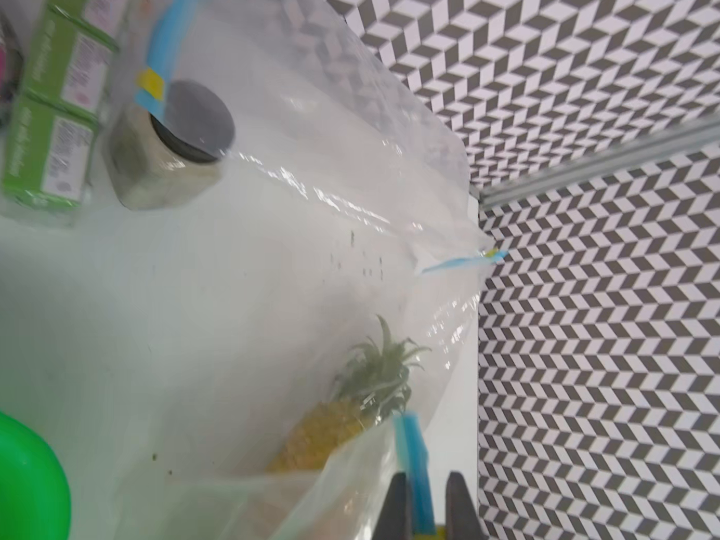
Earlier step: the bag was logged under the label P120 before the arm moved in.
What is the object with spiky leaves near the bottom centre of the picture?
It is a pineapple.

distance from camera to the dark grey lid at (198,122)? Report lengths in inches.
8.8 inches

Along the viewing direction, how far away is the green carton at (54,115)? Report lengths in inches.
8.9 inches

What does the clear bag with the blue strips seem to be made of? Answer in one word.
Plastic

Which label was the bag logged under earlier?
The bag was logged under the label P120.

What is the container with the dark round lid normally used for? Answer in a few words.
Storing food or spices

